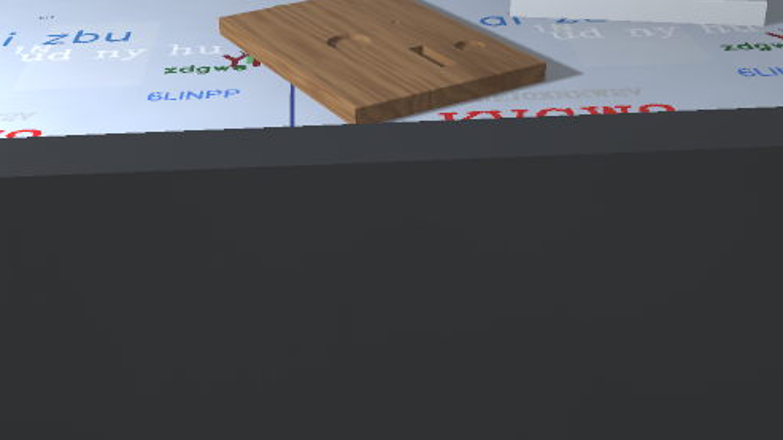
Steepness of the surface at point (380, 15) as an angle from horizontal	0 deg
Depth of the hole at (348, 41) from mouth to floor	0.4 centimeters
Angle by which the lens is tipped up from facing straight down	61 deg
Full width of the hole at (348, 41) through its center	3.1 centimeters
